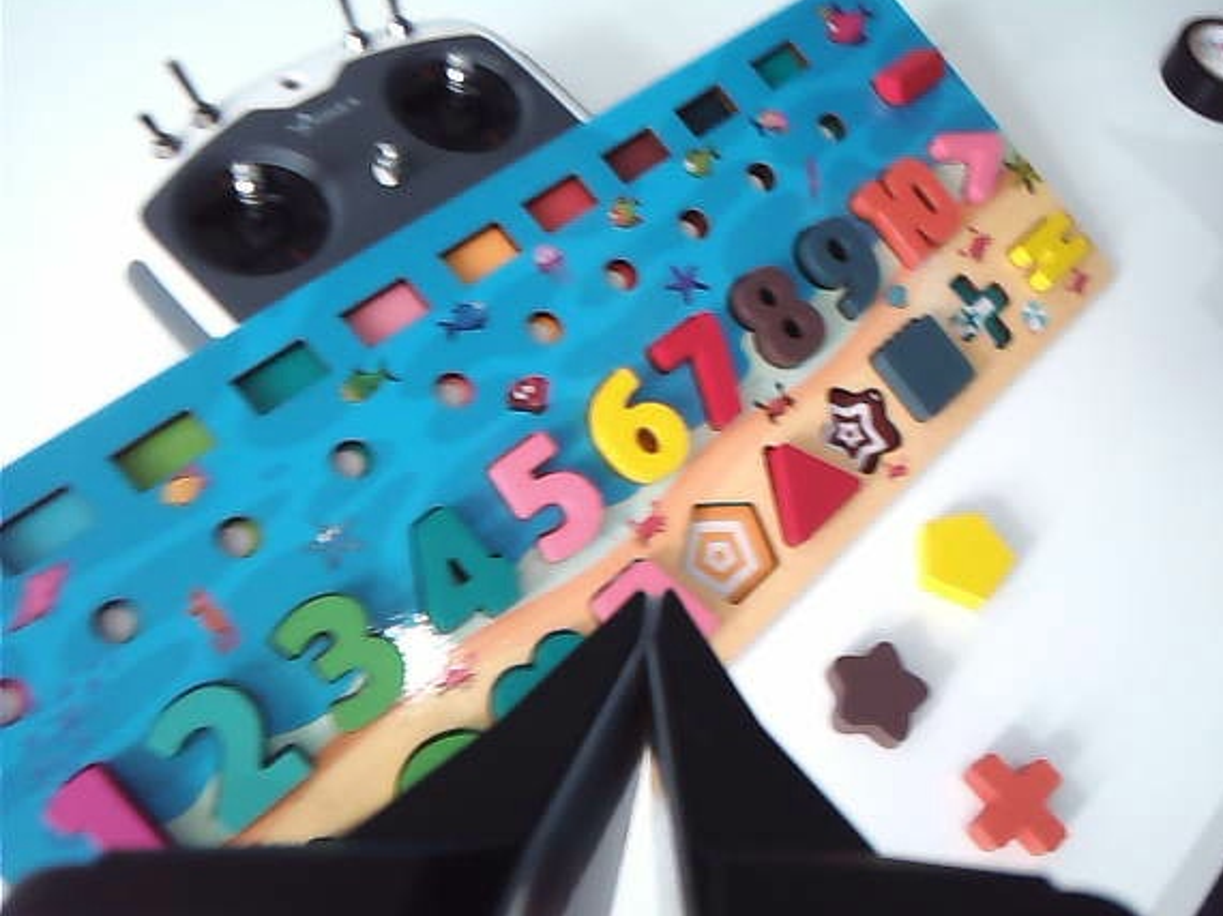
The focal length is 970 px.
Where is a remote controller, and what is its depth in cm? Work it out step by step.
Pixel: (325, 161)
Opposite edges: (140, 233), (482, 28)
Size in the image = √((482 − 140)² + (233 − 28)²) = 399 px
Physical size ≈ 15.3 cm
Depth = focal length × physical size / size in the image = 970 × 15.3 / 399 = 37.2 cm
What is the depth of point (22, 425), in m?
0.348
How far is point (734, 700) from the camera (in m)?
0.105
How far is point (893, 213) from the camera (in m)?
0.388
